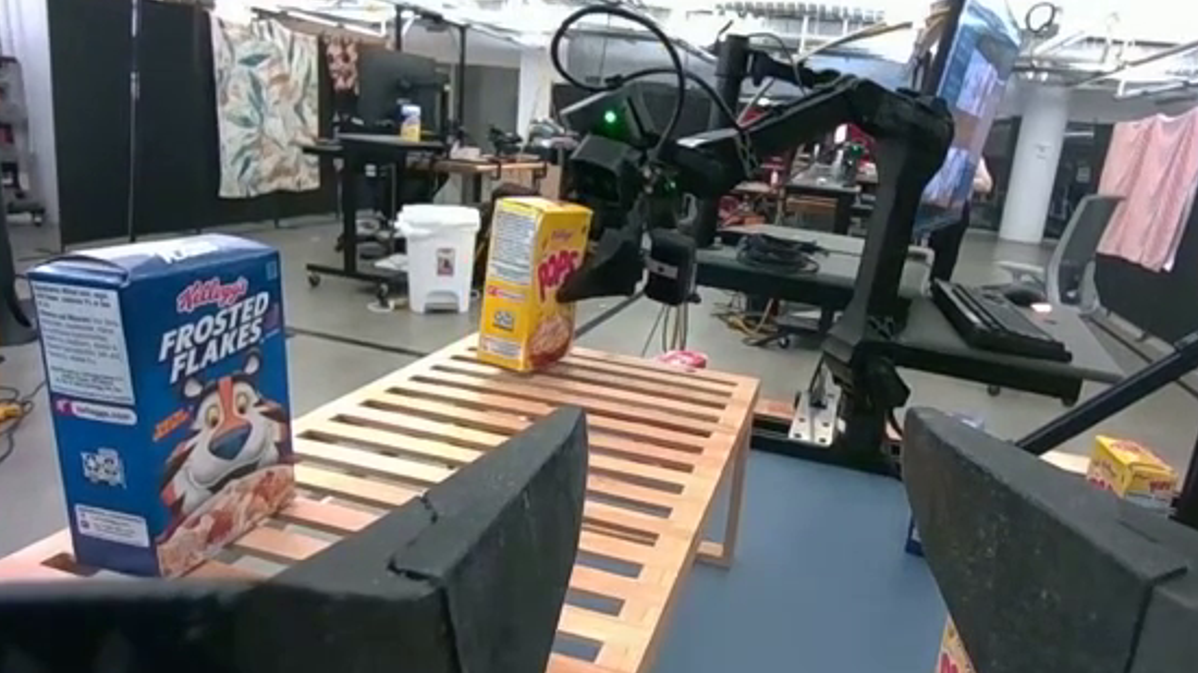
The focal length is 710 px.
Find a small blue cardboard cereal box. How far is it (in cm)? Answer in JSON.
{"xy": [162, 325], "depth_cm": 25.4}
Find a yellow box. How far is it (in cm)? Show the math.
Pixel: (539, 234)
Endpoints: (520, 368), (544, 200)
Span in pixels = √((544 − 520)² + (368 − 200)²) = 170 px
Actual span ≈ 12.4 cm
Distance = focal length × actual span ÷ span in pixels = 710 × 12.4 ÷ 170 = 51.8 cm
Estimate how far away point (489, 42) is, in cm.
561.6
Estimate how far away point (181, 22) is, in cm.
476.8
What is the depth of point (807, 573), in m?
0.611
